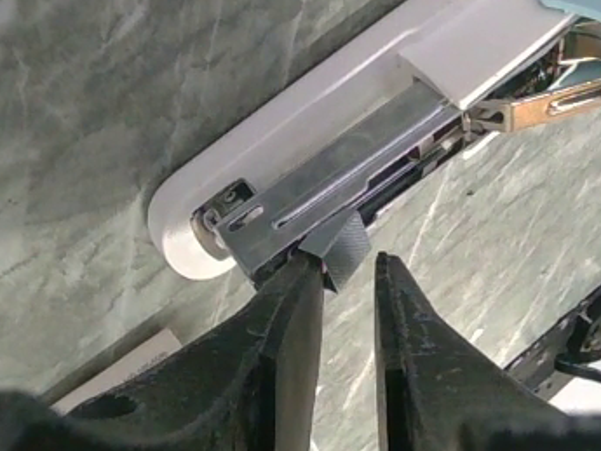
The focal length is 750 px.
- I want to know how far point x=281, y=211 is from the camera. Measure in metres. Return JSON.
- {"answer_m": 0.144}
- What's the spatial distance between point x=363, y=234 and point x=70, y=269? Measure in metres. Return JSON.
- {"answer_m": 0.057}
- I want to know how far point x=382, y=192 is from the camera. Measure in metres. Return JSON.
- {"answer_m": 0.150}
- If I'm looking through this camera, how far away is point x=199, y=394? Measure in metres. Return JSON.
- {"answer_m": 0.082}
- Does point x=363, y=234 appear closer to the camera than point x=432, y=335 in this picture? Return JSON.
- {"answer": false}
